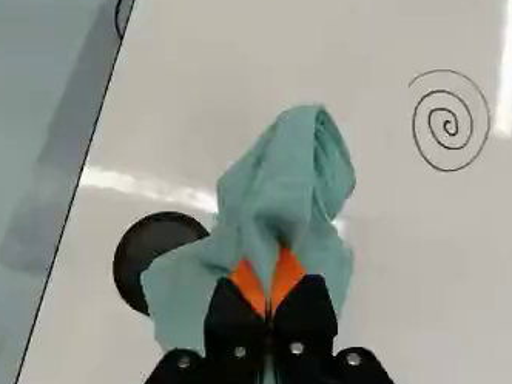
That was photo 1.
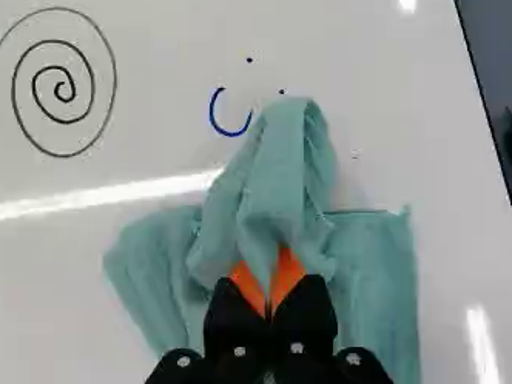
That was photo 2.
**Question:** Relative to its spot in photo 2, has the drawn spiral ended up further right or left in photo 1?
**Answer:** Right

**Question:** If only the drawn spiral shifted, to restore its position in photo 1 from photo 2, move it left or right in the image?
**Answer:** Right

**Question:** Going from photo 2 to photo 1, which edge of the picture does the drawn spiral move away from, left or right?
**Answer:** Left

